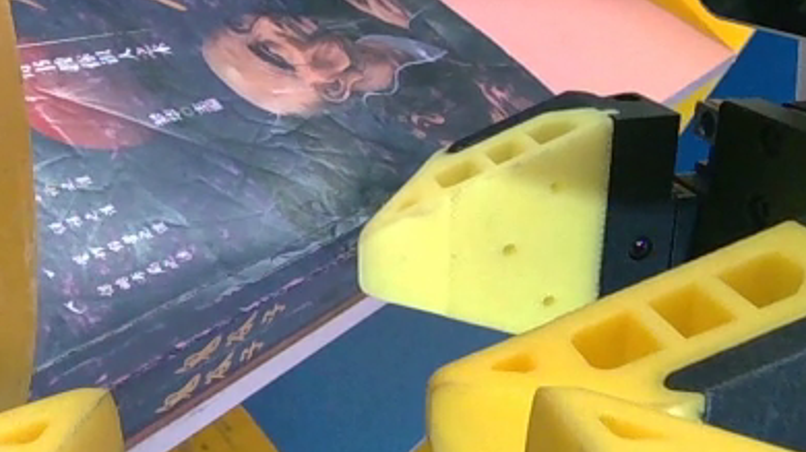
the cover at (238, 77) L-R distance from jaws = left 0.02 m
depth at the cover = 0.21 m
